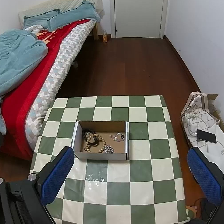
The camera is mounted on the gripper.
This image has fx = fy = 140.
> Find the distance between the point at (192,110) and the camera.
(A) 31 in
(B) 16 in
(A)
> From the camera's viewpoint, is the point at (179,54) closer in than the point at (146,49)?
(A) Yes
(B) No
(A)
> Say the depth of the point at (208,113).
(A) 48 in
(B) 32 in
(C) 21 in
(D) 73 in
(B)
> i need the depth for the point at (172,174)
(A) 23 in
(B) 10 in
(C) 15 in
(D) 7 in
(C)
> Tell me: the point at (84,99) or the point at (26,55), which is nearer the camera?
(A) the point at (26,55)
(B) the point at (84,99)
(B)
